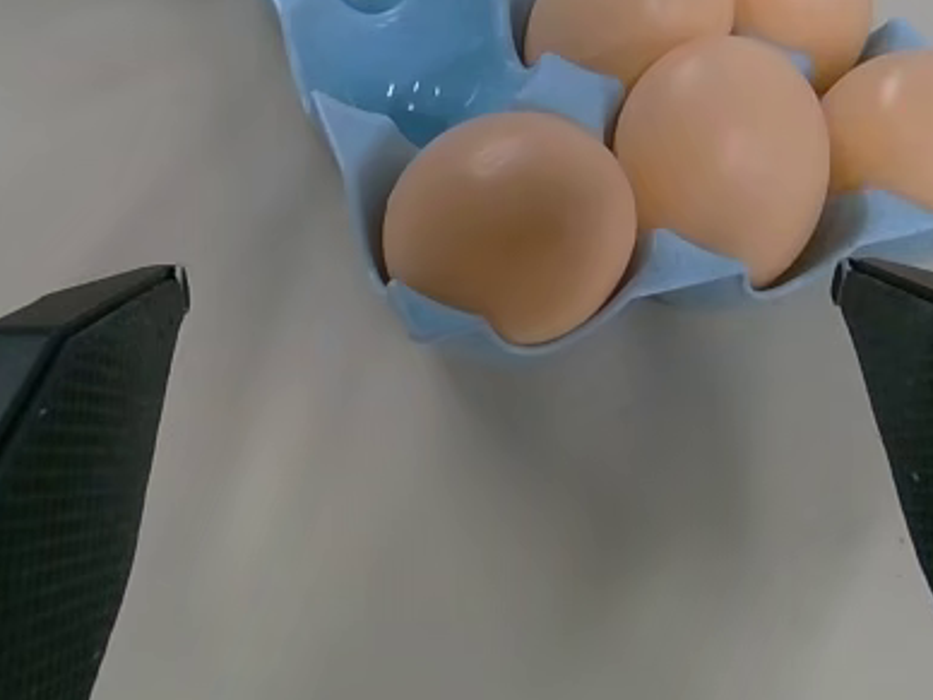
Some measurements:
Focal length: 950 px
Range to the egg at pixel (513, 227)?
0.146 metres
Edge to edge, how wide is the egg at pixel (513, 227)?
0.039 metres
